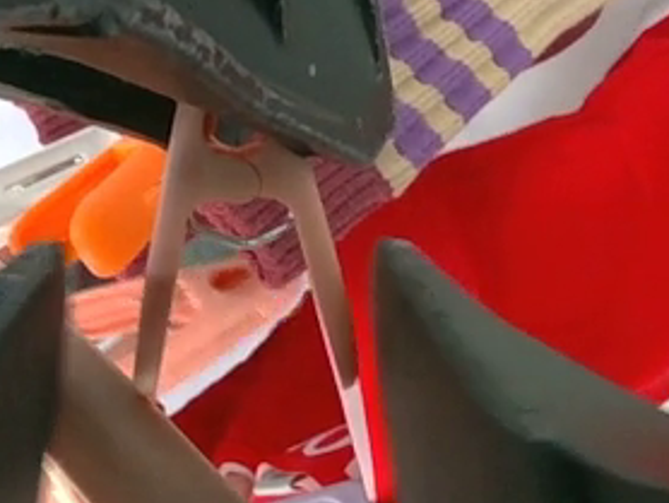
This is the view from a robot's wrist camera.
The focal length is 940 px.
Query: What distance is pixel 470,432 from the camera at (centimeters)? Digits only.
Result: 9.4
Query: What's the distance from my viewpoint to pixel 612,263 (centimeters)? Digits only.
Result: 27.6
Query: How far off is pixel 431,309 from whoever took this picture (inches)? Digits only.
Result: 4.5
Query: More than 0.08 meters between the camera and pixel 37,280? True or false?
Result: true
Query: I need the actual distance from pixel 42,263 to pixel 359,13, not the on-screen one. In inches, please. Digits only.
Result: 2.2
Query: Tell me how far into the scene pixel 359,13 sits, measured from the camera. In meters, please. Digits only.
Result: 0.126
